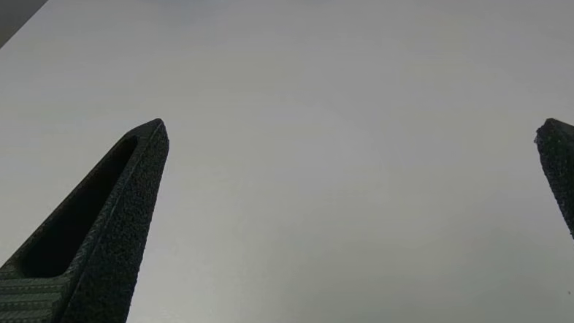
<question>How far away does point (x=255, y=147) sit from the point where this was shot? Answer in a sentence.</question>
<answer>Measured from the camera, point (x=255, y=147) is 31.5 centimetres away.</answer>
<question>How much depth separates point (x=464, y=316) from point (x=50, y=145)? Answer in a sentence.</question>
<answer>How much farther point (x=50, y=145) is than point (x=464, y=316) from the camera: 10.8 centimetres.</answer>
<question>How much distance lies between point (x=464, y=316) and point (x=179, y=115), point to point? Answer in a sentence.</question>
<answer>Point (x=464, y=316) and point (x=179, y=115) are 22.9 centimetres apart.</answer>
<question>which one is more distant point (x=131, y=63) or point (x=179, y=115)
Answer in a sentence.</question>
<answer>Between point (x=131, y=63) and point (x=179, y=115), the more distant from the lens is point (x=131, y=63).</answer>
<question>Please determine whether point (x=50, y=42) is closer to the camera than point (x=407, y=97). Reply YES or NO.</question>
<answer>NO</answer>
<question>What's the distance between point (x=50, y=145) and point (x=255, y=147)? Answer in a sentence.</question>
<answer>The real-world distance between point (x=50, y=145) and point (x=255, y=147) is approximately 14.1 centimetres.</answer>
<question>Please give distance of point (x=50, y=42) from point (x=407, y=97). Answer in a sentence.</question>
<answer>In the real scene, point (x=50, y=42) and point (x=407, y=97) are separated by 31.9 centimetres, point to point.</answer>
